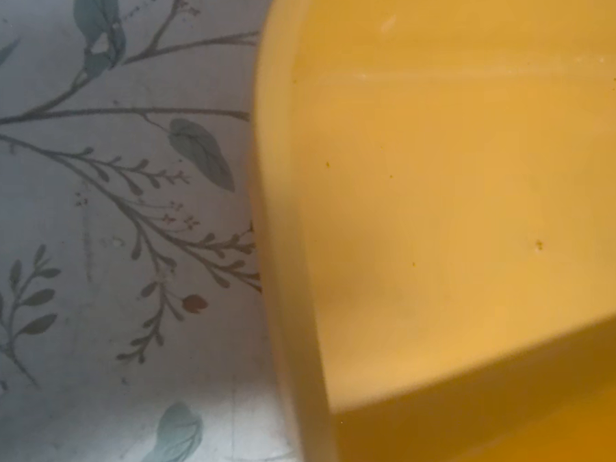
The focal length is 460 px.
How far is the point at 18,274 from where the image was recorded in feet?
0.404

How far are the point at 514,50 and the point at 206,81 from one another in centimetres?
11.0

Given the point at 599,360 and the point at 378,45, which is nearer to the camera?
the point at 378,45

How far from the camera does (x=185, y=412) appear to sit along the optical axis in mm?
133

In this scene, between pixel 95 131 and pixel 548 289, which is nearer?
pixel 95 131

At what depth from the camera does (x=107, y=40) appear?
13.3 centimetres

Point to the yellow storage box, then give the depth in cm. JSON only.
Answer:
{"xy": [500, 166], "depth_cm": 16.6}

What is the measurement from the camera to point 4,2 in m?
0.126

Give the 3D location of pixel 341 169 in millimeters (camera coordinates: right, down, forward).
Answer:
(12, -18, 147)

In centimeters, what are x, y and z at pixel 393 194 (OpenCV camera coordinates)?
(2.9, -1.1, 15.2)

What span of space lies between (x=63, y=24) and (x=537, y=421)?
193mm

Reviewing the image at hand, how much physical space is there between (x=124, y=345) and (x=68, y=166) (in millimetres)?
45

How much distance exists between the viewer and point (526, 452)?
0.498ft

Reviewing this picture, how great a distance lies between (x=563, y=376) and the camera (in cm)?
17.1

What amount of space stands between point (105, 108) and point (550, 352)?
0.560 feet

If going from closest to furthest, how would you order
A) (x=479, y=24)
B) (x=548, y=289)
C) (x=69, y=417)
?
(x=69, y=417)
(x=479, y=24)
(x=548, y=289)

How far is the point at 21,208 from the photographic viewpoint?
124mm

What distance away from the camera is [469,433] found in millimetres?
155
